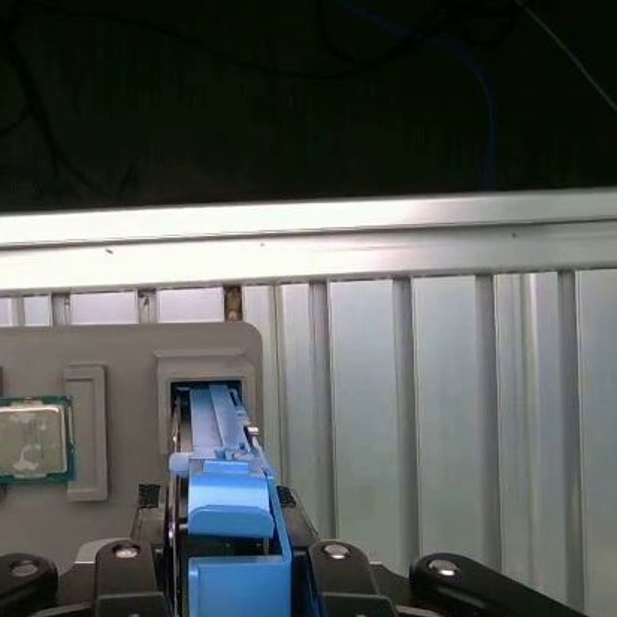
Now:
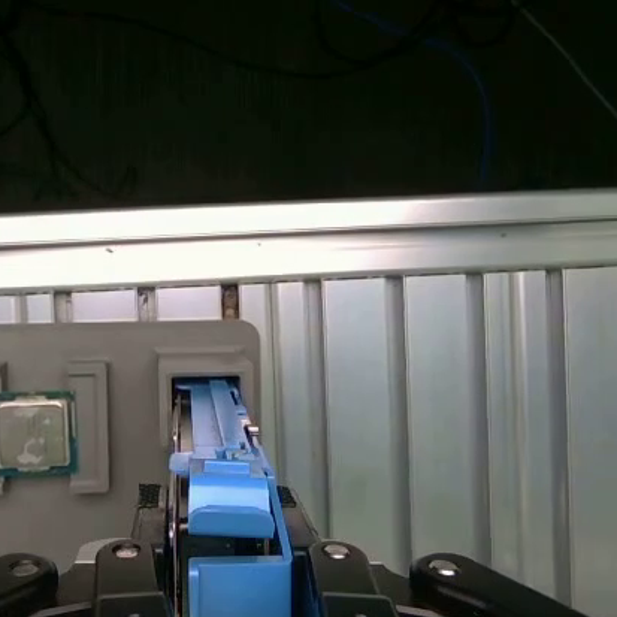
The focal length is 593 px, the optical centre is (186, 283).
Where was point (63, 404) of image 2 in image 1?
[60, 409]
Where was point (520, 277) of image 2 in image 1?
[531, 278]
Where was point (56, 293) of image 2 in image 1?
[54, 295]
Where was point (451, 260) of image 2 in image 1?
[460, 261]
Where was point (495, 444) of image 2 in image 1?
[505, 450]
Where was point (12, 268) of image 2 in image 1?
[9, 269]
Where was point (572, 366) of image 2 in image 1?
[585, 370]
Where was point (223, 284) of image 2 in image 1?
[225, 286]
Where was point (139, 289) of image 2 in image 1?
[140, 290]
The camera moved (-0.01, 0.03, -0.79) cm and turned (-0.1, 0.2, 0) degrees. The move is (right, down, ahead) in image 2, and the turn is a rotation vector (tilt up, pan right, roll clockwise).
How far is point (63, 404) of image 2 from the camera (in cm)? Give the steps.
In image 1: (60, 409)
Lens distortion: small
Without the rotation = (60, 409) rotated by (0.1, -0.2, 0) degrees = (58, 408)
Disparity in x = 58 - 63 = -5 px, too small to triangulate
Depth ≈ 26.2 cm
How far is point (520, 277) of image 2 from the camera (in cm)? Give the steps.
In image 1: (531, 278)
Lens distortion: small
Without the rotation = (531, 278) rotated by (0.1, -0.2, 0) degrees = (528, 277)
Disparity in x = 528 - 520 = 8 px, too small to triangulate
Depth ≈ 28.8 cm
